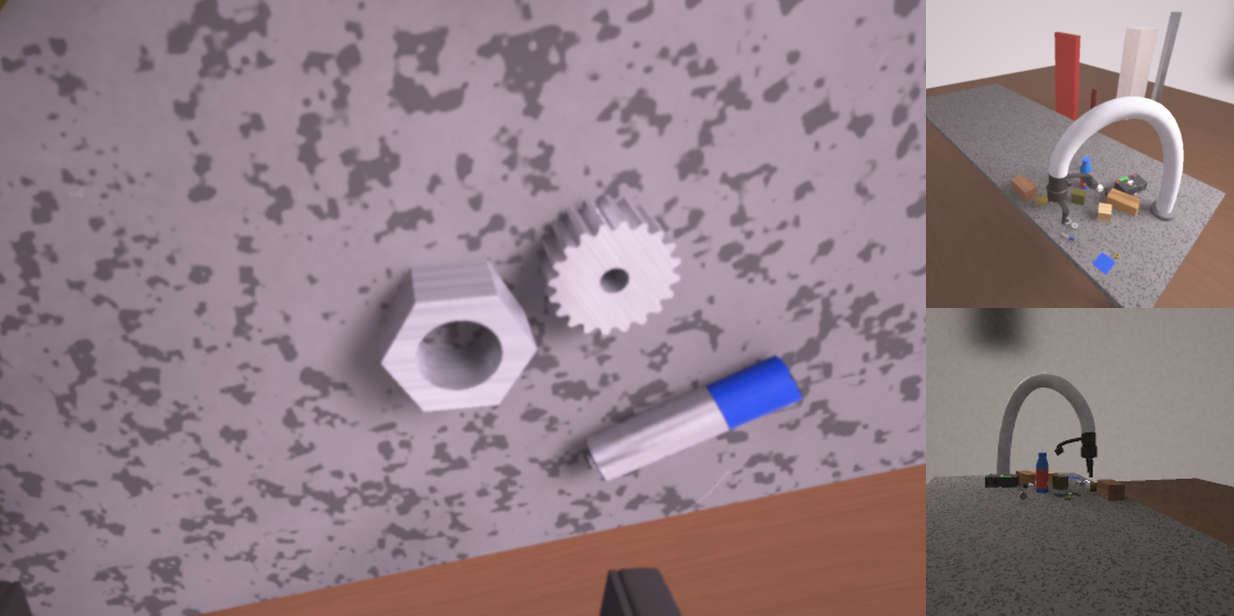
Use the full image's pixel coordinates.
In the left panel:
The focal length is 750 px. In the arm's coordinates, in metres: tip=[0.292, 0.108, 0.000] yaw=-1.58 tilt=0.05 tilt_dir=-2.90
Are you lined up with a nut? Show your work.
Nut: pixel (465, 363)
Where the gripper would land: (326, 419)
Offset right in the image ≈ 0.030 m
Offset up in the image ≈ 0.019 m
Image right, in the arm's axes = (cos(yaw), sin(yaw)) = (cos(-1.58), sin(-1.58)) = (-0.009, -1.000)
Image up, in the arm's axes = (-sin(yaw), cos(yaw)) = (1.000, -0.009)
Move = offset right · image right + offset up · image up = 0.030 · (-0.009, -1.000) + 0.019 · (1.000, -0.009) = (0.019, -0.030) m
New position = tip + move = (0.292, 0.108) + (0.019, -0.030) = (0.311, 0.078) m
Length of the move = √(0.019² + (-0.030)²) = 0.036 m
Lined up (within 0.02 m)? 0.036 ≥ 0.02, so no
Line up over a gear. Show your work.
Gear: pixel (599, 250)
Where the gripper would land: (326, 419)
Offset right in the image ≈ 0.052 m
Offset up in the image ≈ 0.047 m
Image right, in the arm's axes = (cos(yaw), sin(yaw)) = (cos(-1.58), sin(-1.58)) = (-0.009, -1.000)
Image up, in the arm's axes = (-sin(yaw), cos(yaw)) = (1.000, -0.009)
Move = offset right · image right + offset up · image up = 0.052 · (-0.009, -1.000) + 0.047 · (1.000, -0.009) = (0.047, -0.052) m
New position = tip + move = (0.292, 0.108) + (0.047, -0.052) = (0.339, 0.056) m
Length of the move = √(0.047² + (-0.052)²) = 0.070 m
Already lined up (within 0.02 m)? 0.070 ≥ 0.02, so no
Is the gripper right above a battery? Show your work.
Battery: pixel (694, 417)
Where the gripper would land: (326, 419)
Offset right in the image ≈ 0.078 m
Offset up in the image ≈ 0.006 m
Image right, in the arm's axes = (cos(yaw), sin(yaw)) = (cos(-1.58), sin(-1.58)) = (-0.009, -1.000)
Image up, in the arm's axes = (-sin(yaw), cos(yaw)) = (1.000, -0.009)
Move = offset right · image right + offset up · image up = 0.078 · (-0.009, -1.000) + 0.006 · (1.000, -0.009) = (0.005, -0.078) m
New position = tip + move = (0.292, 0.108) + (0.005, -0.078) = (0.297, 0.030) m
Length of the move = √(0.005² + (-0.078)²) = 0.078 m
Lined up (within 0.02 m)? 0.078 ≥ 0.02, so no
